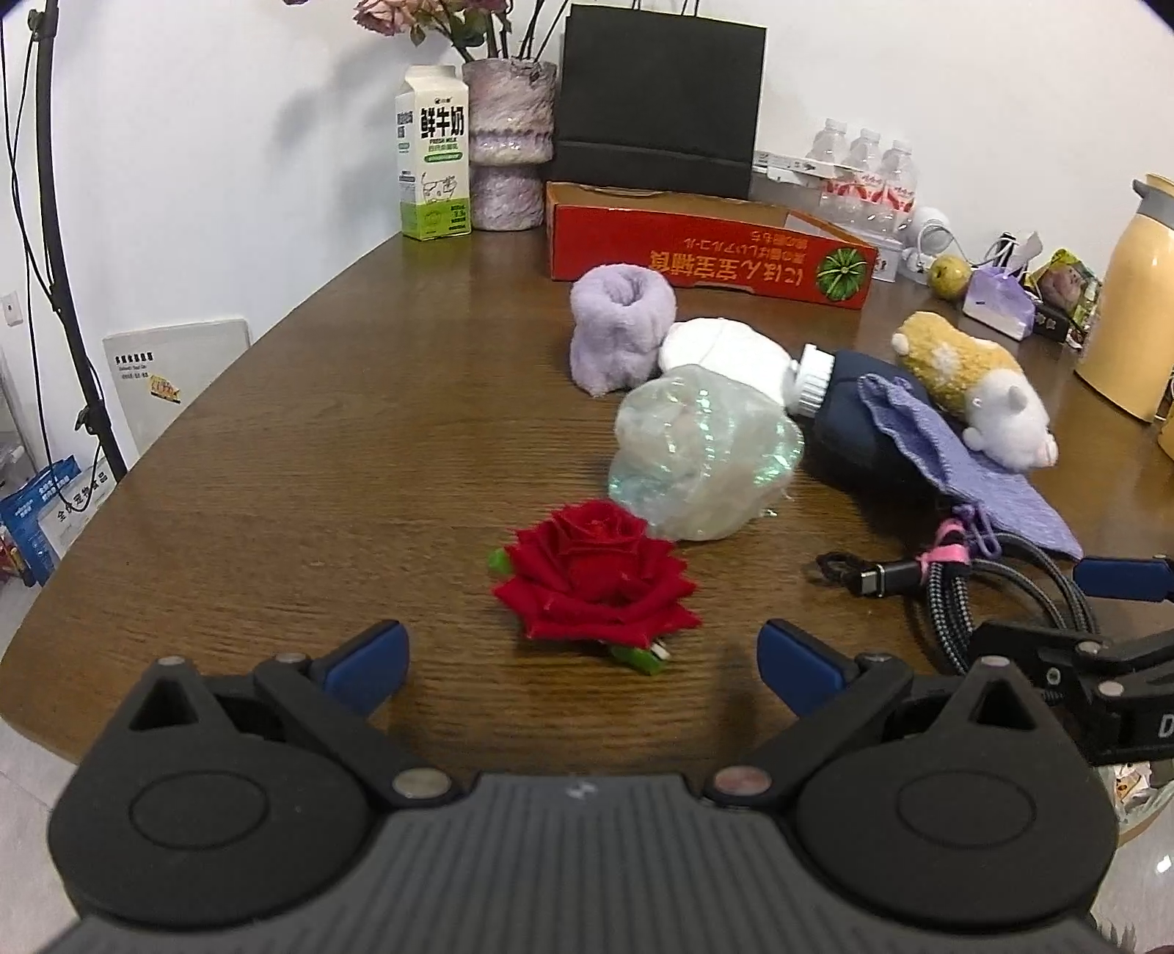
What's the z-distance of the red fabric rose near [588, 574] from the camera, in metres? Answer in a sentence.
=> The estimated depth of the red fabric rose near [588, 574] from the camera is 0.149 metres.
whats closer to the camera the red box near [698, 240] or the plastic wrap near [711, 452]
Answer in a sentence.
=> Between the plastic wrap near [711, 452] and the red box near [698, 240], the nearer to the camera turns out to be the plastic wrap.
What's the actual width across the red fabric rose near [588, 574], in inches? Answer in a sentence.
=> The red fabric rose near [588, 574] has a width of 2.0 inches.
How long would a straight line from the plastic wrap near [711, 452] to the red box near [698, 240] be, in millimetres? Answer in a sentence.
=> From the plastic wrap near [711, 452] to the red box near [698, 240] it is 352 millimetres.
